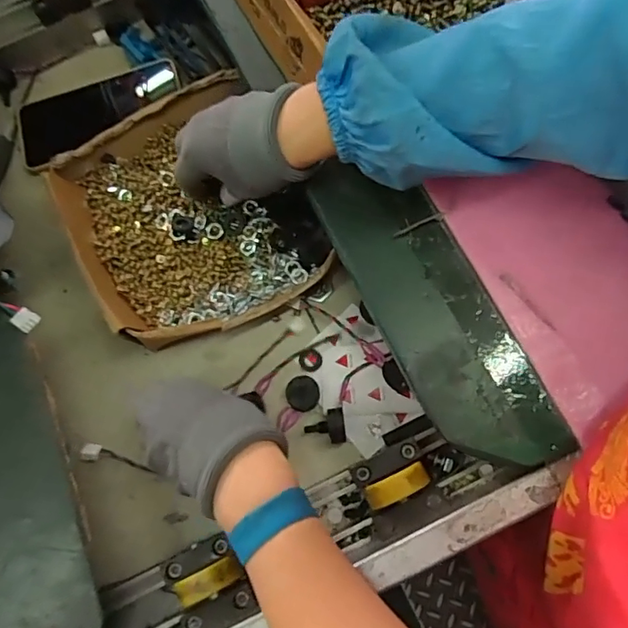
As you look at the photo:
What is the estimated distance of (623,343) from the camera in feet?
1.14

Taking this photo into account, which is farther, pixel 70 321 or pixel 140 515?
pixel 70 321

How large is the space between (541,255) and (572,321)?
52 millimetres

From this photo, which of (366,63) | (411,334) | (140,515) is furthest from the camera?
(140,515)

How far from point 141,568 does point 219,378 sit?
15.7 cm

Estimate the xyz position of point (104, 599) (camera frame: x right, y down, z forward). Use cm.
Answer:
(-14.7, 20.0, 36.9)

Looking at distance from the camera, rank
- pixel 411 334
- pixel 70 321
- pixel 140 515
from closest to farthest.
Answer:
pixel 411 334 → pixel 140 515 → pixel 70 321

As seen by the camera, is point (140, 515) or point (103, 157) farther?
point (103, 157)

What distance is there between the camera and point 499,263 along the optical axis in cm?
37.2

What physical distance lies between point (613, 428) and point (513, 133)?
7.06 inches

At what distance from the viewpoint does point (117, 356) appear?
1.526 ft

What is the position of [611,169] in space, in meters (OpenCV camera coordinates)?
(0.174, -0.084, 0.310)

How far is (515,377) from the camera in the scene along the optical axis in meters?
0.35

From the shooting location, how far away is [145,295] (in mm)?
442

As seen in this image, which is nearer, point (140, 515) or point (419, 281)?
point (419, 281)

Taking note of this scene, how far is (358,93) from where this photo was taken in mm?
304

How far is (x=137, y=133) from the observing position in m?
0.50

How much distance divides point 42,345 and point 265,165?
0.27 meters

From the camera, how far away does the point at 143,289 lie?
44.4cm

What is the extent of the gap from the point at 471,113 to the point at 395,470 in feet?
0.78

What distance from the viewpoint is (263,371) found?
1.461 ft

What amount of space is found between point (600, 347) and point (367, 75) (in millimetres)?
229

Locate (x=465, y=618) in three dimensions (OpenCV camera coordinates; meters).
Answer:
(0.279, 0.562, 0.972)
